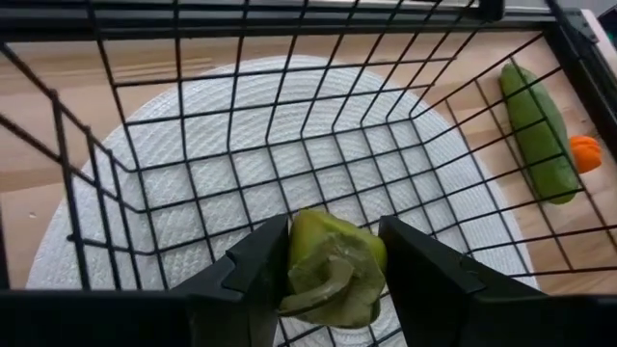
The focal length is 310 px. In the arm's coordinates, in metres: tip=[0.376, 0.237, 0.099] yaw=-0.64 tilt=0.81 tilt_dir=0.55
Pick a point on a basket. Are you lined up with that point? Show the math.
Basket: at (288, 145)
Going straight down, the gripper lands at: (268, 263)
Error right in the picture ≈ 0.011 m
Error up in the picture ≈ 0.084 m
Picture right, in the arm's axes = (cos(yaw), sin(yaw)) = (cos(-0.64), sin(-0.64)) = (0.802, -0.597)
Picture up, in the arm's axes = (-sin(yaw), cos(yaw)) = (0.597, 0.802)
Move = error right × picture right + error up × picture up = 0.011 × (0.802, -0.597) + 0.084 × (0.597, 0.802) = (0.059, 0.061) m
Goal = tip + move = (0.376, 0.237) + (0.059, 0.061) = (0.435, 0.298) m
Length of the move = √(0.059² + 0.061²) = 0.085 m
Lined up (within 0.02 m)? 0.085 ≥ 0.02, so no
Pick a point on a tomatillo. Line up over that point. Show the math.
Tomatillo: at (332, 265)
Going straight down, the gripper lands at: (268, 263)
Error right in the picture ≈ -0.011 m (measured parallel to the ground, though from here the point appears right of the landing spot)
Error up in the picture ≈ -0.015 m
Picture right, in the arm's axes = (cos(yaw), sin(yaw)) = (cos(-0.64), sin(-0.64)) = (0.802, -0.597)
Picture up, in the arm's axes = (-sin(yaw), cos(yaw)) = (0.597, 0.802)
Move = error right × picture right + error up × picture up = -0.011 × (0.802, -0.597) + (-0.015) × (0.597, 0.802) = (-0.018, -0.005) m
Goal = tip + move = (0.376, 0.237) + (-0.018, -0.005) = (0.358, 0.232) m
Length of the move = √((-0.018)² + (-0.005)²) = 0.019 m
Already lined up (within 0.02 m)? 0.019 < 0.02, so yes
